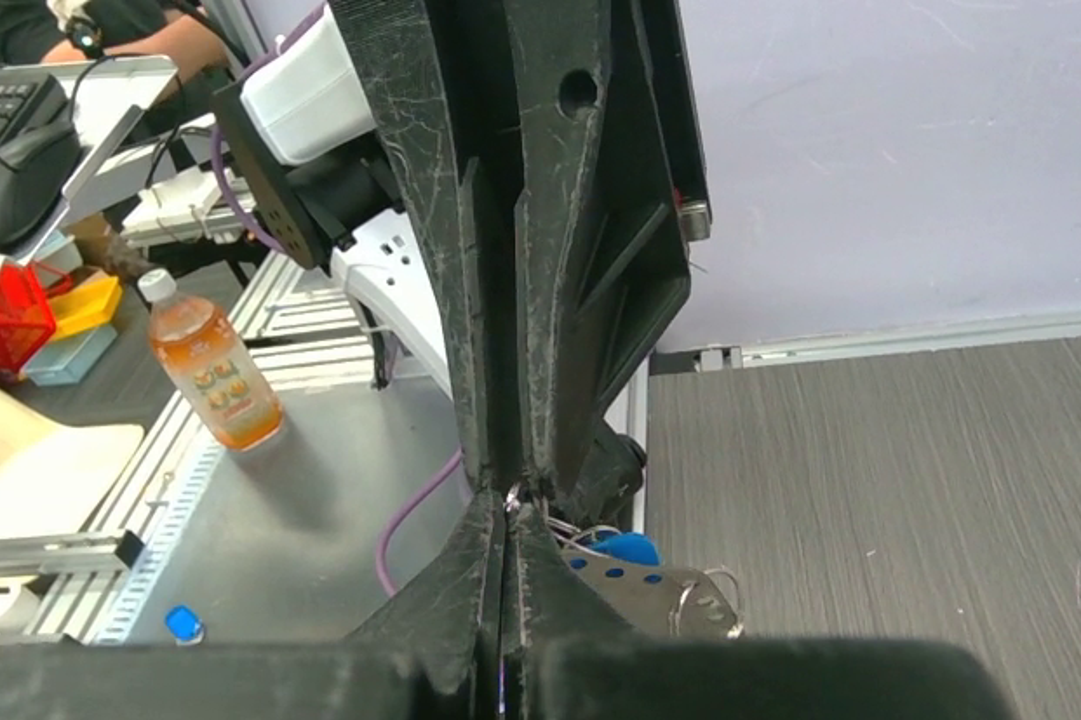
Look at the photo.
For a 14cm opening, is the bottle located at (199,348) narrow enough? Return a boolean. true
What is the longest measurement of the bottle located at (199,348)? ~202mm
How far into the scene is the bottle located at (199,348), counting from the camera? ~729mm
